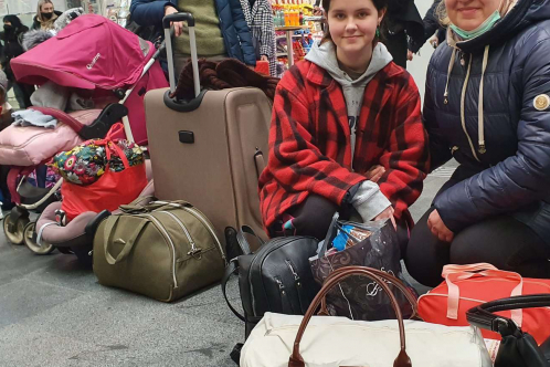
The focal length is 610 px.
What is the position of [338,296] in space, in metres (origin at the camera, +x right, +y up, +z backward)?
(0.18, -0.32, -1.73)

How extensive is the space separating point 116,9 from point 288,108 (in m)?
8.23

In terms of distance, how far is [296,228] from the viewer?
2060mm

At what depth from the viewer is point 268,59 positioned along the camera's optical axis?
21.8 feet

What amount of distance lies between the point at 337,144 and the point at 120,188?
127 cm

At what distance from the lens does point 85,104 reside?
11.7 ft

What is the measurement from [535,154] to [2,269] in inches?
102

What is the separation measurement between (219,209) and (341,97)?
0.84 metres

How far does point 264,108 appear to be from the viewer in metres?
2.72

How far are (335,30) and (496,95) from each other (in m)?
0.61

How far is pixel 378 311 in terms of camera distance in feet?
5.56

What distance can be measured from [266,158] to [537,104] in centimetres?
131

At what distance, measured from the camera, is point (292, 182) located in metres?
2.10

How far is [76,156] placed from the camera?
290 centimetres

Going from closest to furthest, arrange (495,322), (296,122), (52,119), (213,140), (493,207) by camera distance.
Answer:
(495,322) < (493,207) < (296,122) < (213,140) < (52,119)

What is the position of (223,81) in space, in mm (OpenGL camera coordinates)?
(-229, 461, -2773)

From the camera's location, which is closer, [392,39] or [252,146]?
[252,146]

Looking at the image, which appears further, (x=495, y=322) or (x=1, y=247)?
(x=1, y=247)

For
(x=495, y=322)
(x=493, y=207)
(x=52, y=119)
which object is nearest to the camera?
(x=495, y=322)

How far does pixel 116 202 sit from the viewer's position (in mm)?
2992

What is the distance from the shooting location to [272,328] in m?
1.46

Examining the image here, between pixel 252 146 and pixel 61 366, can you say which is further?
pixel 252 146

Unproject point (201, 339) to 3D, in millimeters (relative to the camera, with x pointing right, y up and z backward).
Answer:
(-253, -541, -2136)
